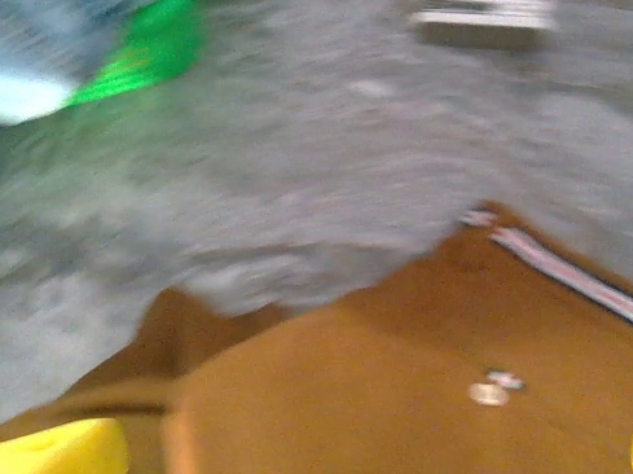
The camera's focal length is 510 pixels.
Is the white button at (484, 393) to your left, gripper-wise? No.
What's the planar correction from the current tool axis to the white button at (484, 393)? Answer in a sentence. It's 6.4 centimeters right and 13.1 centimeters down in the gripper's frame.
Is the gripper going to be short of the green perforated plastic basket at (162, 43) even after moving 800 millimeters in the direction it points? No.
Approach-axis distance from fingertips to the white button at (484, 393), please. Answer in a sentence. The along-axis distance from the fingertips to the white button at (484, 393) works out to 16.3 centimeters.
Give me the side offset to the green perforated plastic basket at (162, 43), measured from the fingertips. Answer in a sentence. The off-center distance of the green perforated plastic basket at (162, 43) from the gripper centerline is 16.1 centimeters left.
